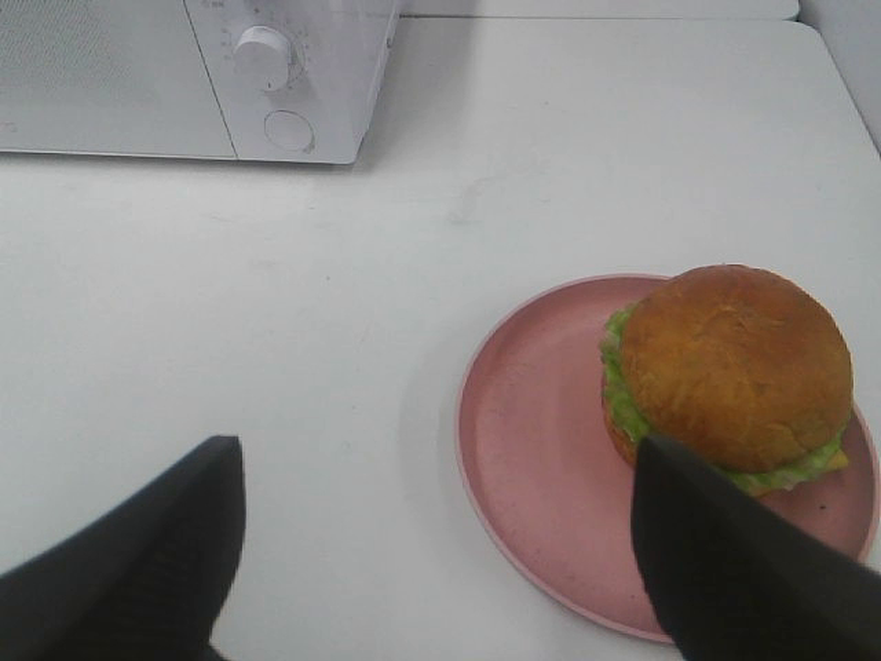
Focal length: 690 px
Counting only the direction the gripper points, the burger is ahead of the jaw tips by 172mm.
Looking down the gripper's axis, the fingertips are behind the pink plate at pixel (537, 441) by 226mm.
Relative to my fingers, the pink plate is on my right.
